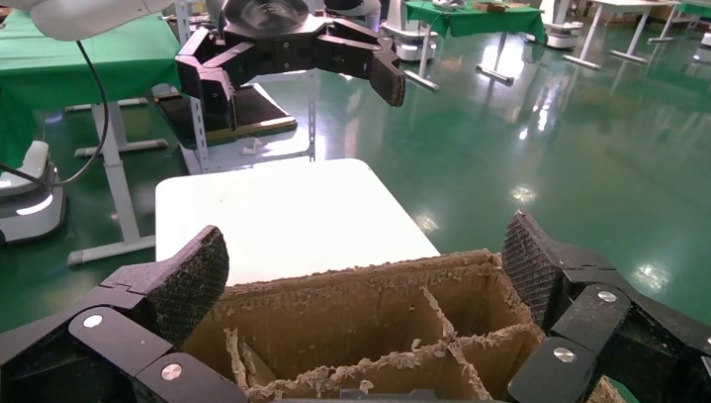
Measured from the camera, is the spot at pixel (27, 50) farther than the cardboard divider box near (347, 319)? Yes.
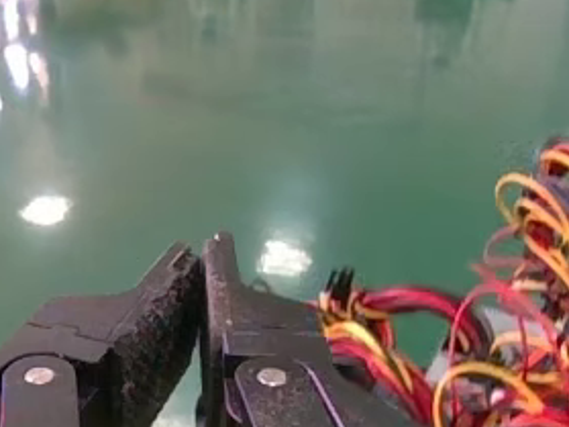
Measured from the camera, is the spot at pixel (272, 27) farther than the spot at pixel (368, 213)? Yes.
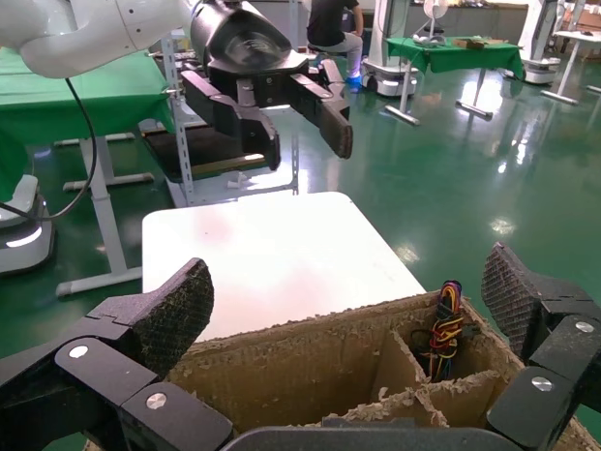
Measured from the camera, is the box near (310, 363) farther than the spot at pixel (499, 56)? No.
